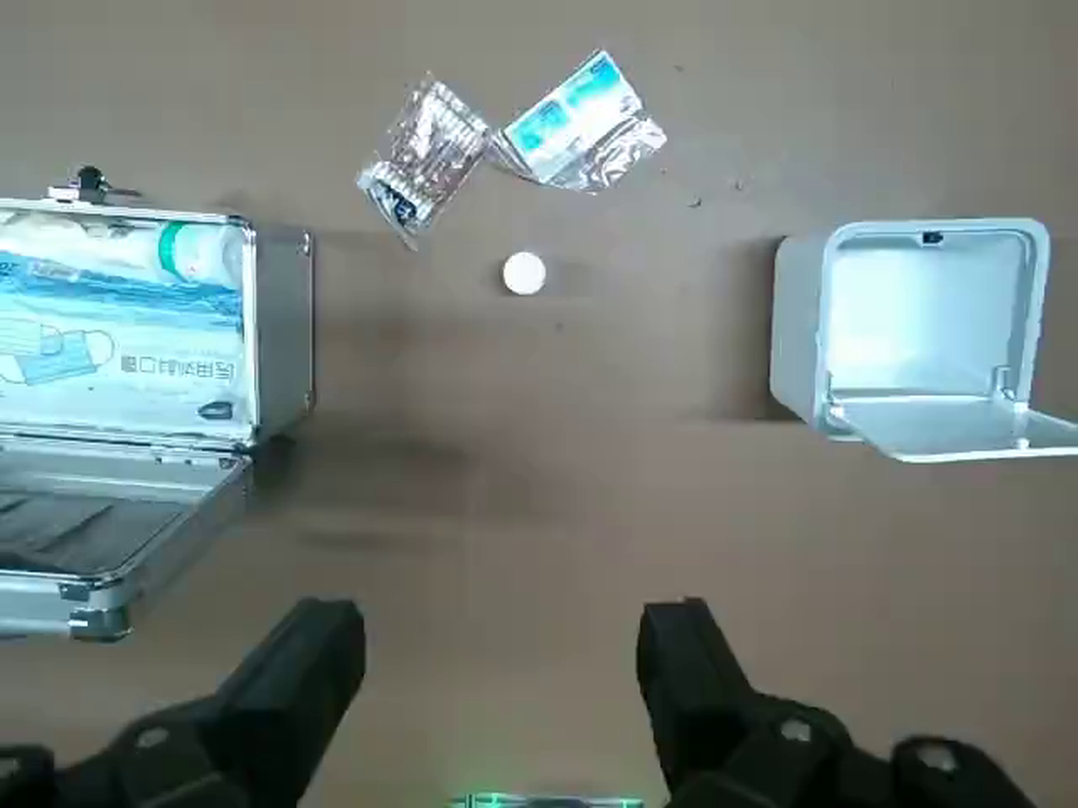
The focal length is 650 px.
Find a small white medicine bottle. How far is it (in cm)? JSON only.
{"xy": [524, 275], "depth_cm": 53.2}
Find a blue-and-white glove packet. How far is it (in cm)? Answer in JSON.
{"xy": [581, 127], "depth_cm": 51.6}
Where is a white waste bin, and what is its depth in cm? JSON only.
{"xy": [918, 354], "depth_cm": 54.4}
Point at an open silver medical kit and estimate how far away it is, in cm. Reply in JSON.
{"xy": [127, 337], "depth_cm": 44.5}
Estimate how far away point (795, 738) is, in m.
0.091
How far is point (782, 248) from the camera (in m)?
0.515
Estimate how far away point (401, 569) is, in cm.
60.5
